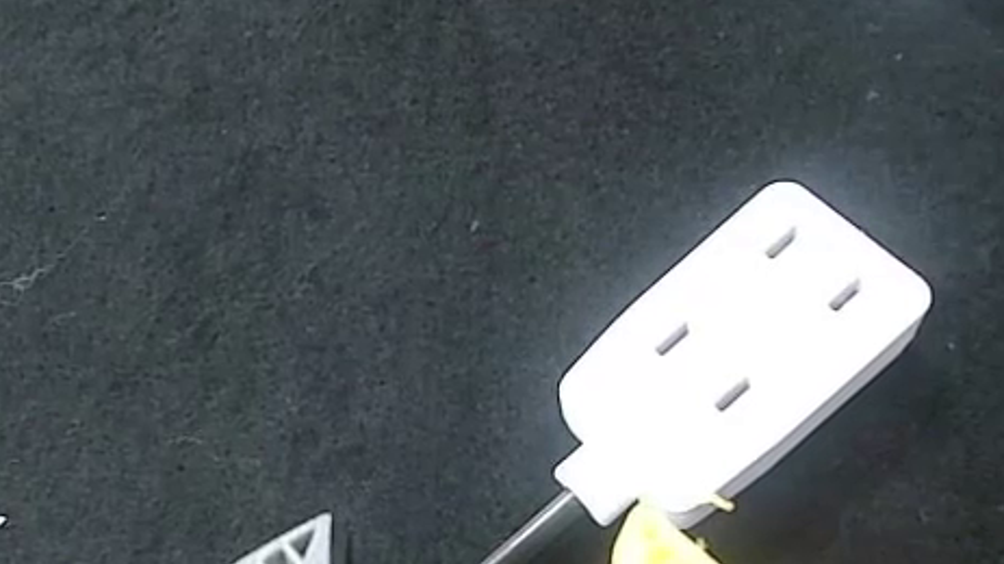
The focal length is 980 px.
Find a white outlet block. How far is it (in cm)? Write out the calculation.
Position in the image: (788, 309)
Edges: (577, 495), (868, 238)
Size in pixels = √((868 − 577)² + (495 − 238)²) = 388 px
Actual size ≈ 5.6 cm
Depth = focal length × actual size ÷ size in pixels = 980 × 5.6 ÷ 388 = 14.1 cm
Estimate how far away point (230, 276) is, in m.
0.191
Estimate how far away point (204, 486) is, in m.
0.178
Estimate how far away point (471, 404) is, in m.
0.170
